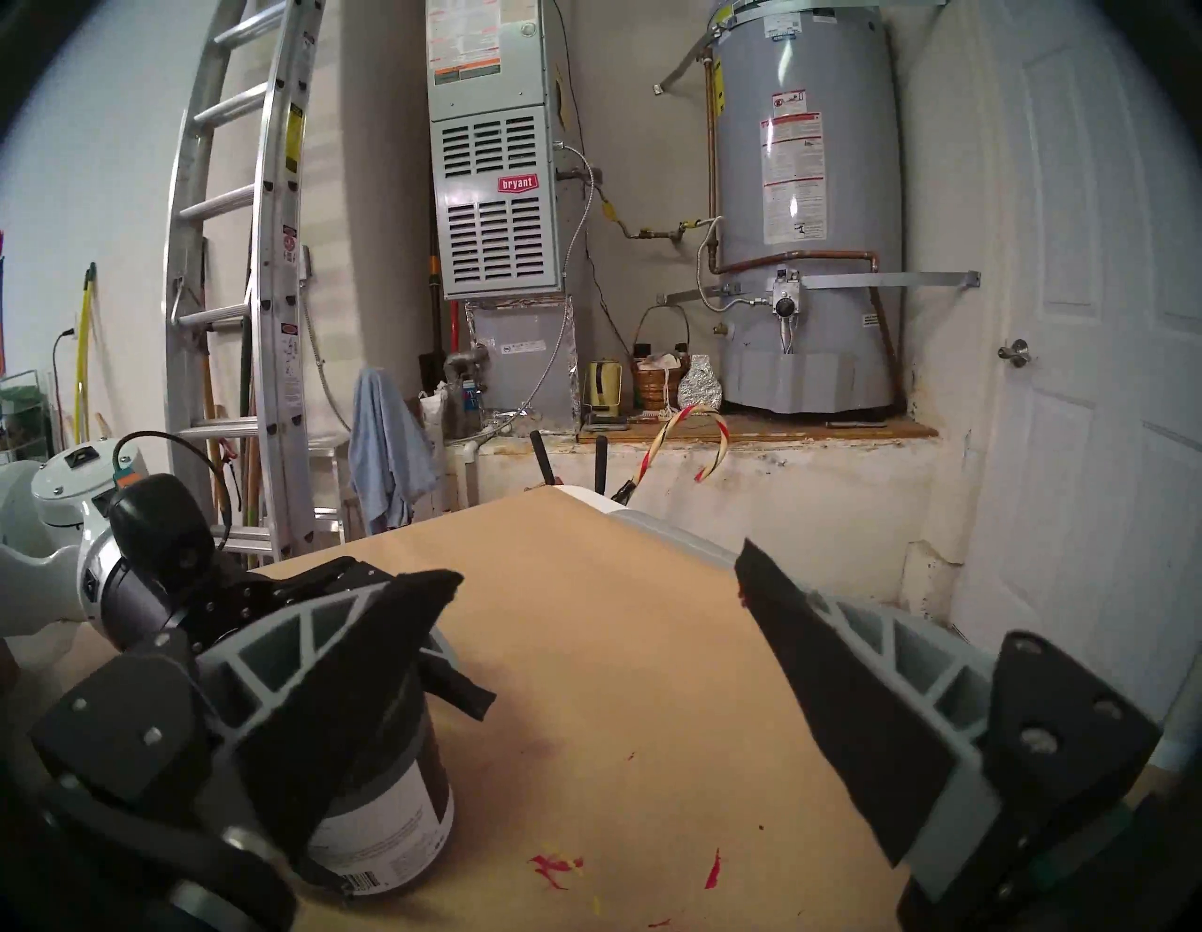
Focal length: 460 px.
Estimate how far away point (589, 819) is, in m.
0.171
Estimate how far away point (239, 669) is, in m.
0.063
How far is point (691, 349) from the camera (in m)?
1.793
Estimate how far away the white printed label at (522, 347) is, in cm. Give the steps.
Physical span ≈ 15.6 cm
Endpoints: (500, 349), (546, 345)
Span in the image = sqrt((546 - 500)^2 + (349 - 345)^2) = 46 px
Distance = focal length * physical span / span in the image = 460 * 15.6 / 46 = 156.0 cm
